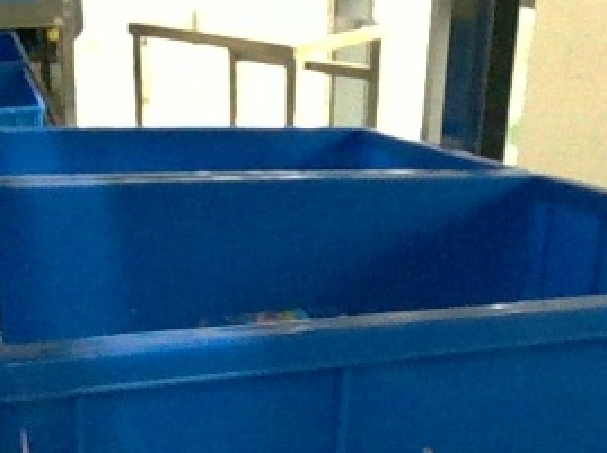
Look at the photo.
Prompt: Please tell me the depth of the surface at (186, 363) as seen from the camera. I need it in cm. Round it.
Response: about 31 centimeters

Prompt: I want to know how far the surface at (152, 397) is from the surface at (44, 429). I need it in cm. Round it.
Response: about 4 centimeters

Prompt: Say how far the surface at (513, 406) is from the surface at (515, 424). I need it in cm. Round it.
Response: about 1 centimeter

